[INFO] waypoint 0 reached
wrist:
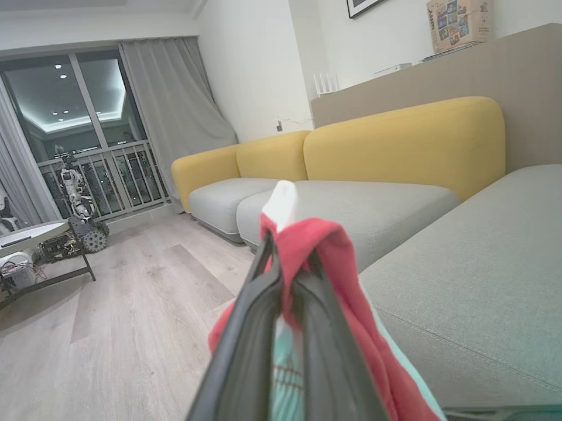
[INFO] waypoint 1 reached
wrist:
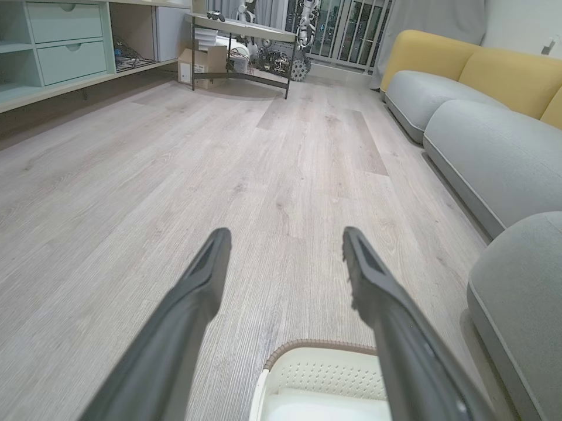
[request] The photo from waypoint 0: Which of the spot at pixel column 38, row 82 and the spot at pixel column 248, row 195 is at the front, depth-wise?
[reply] the spot at pixel column 248, row 195
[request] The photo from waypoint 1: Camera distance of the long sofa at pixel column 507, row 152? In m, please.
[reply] about 0.98 m
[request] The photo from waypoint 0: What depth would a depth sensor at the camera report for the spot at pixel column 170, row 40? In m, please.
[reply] about 3.43 m
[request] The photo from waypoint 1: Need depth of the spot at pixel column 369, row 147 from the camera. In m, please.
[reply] about 1.68 m
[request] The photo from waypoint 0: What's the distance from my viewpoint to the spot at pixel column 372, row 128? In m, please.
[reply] about 1.46 m
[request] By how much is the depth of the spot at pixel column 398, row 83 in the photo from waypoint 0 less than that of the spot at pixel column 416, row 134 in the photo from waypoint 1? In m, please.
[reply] 0.30 m
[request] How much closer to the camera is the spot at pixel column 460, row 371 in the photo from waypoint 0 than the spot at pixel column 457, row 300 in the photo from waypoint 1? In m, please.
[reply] 0.35 m
